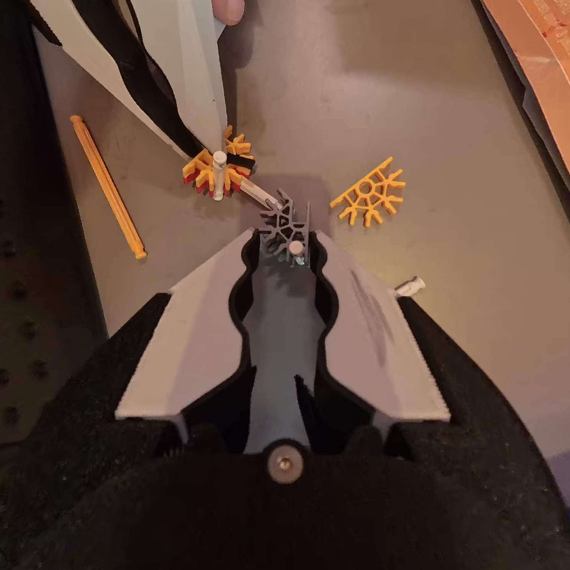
The small white rod near (411,285) has a depth from the camera of 15 centimetres.
Relative to the camera, the dark grey snowflake-shaped plastic connector near (284,223) sits at a depth of 14 centimetres.
From where the picture was taken, the flat yellow half-circle connector near (368,193) is about 15 centimetres away.
